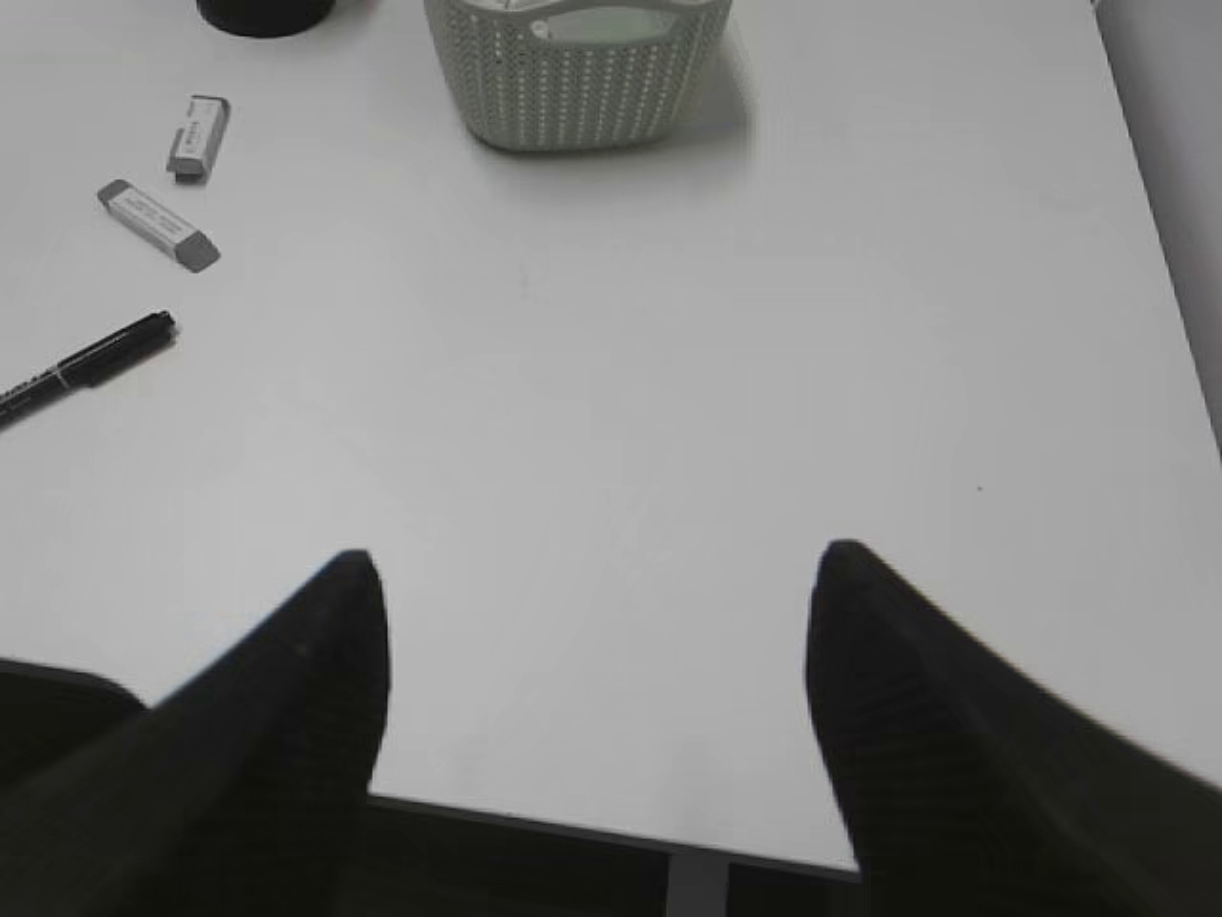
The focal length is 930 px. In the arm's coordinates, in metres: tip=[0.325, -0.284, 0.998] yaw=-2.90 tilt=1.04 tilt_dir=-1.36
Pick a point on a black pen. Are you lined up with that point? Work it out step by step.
Black pen: at (142, 339)
Going straight down, the gripper lands at: (560, 901)
Offset right in the image ≈ -0.178 m
Offset up in the image ≈ 0.212 m
Image right, in the arm's axes = (cos(yaw), sin(yaw)) = (cos(-2.90), sin(-2.90)) = (-0.971, -0.239)
Image up, in the arm's axes = (-sin(yaw), cos(yaw)) = (0.239, -0.971)
Move = offset right × image right + offset up × image up = -0.178 × (-0.971, -0.239) + 0.212 × (0.239, -0.971) = (0.224, -0.163) m
New position = tip + move = (0.325, -0.284) + (0.224, -0.163) = (0.549, -0.447) m
Length of the move = √(0.224² + (-0.163)²) = 0.277 m
Lined up (within 0.02 m)? 0.277 ≥ 0.02, so no
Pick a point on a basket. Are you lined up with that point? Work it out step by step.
Basket: at (545, 75)
Going straight down, the gripper lands at: (560, 901)
Offset right in the image ≈ -0.013 m
Offset up in the image ≈ 0.339 m
Image right, in the arm's axes = (cos(yaw), sin(yaw)) = (cos(-2.90), sin(-2.90)) = (-0.971, -0.239)
Image up, in the arm's axes = (-sin(yaw), cos(yaw)) = (0.239, -0.971)
Move = offset right × image right + offset up × image up = -0.013 × (-0.971, -0.239) + 0.339 × (0.239, -0.971) = (0.094, -0.326) m
New position = tip + move = (0.325, -0.284) + (0.094, -0.326) = (0.419, -0.610) m
Length of the move = √(0.094² + (-0.326)²) = 0.339 m
Lined up (within 0.02 m)? 0.339 ≥ 0.02, so no
